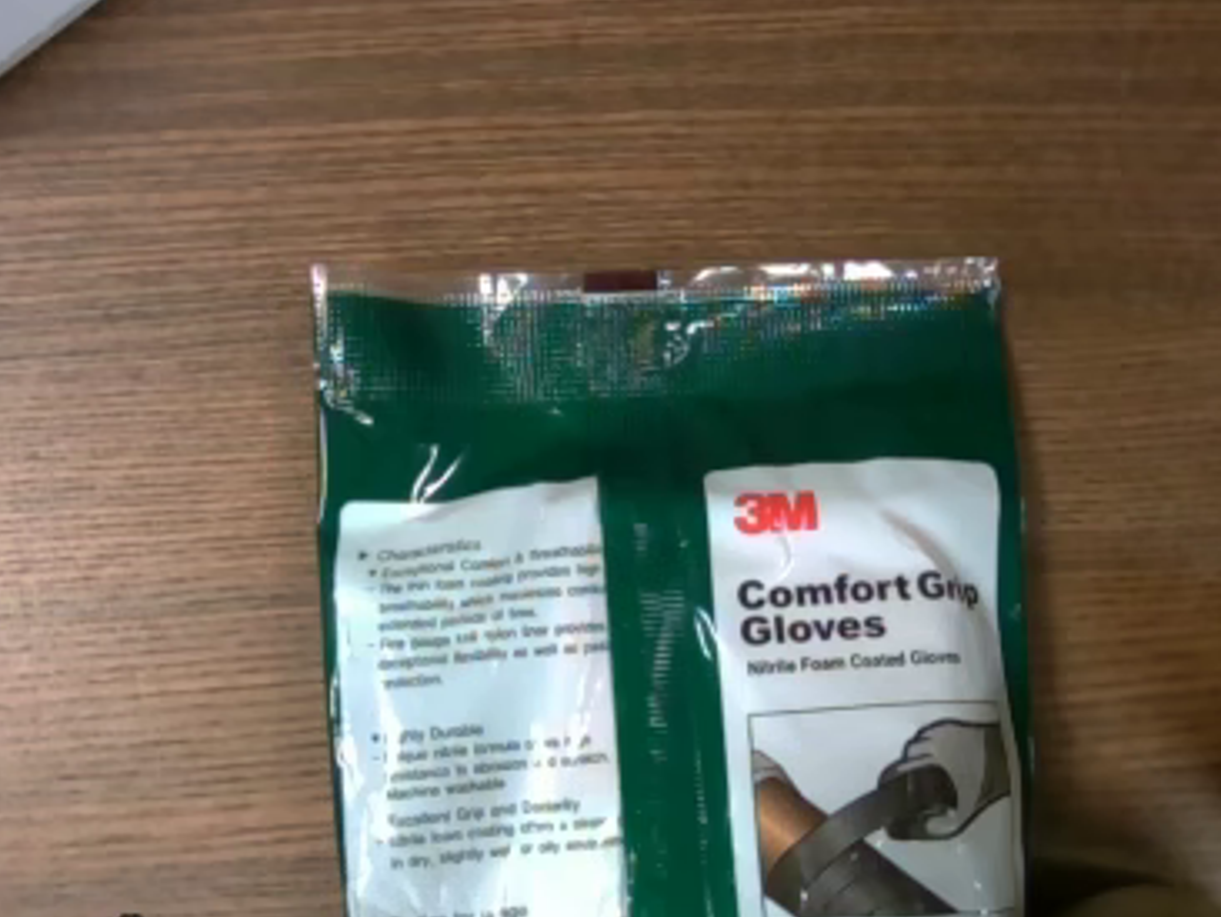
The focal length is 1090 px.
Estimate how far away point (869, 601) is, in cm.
20.4
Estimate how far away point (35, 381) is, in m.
0.22
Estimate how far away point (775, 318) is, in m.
0.22
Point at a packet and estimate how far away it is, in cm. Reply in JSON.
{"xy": [668, 525], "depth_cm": 20.6}
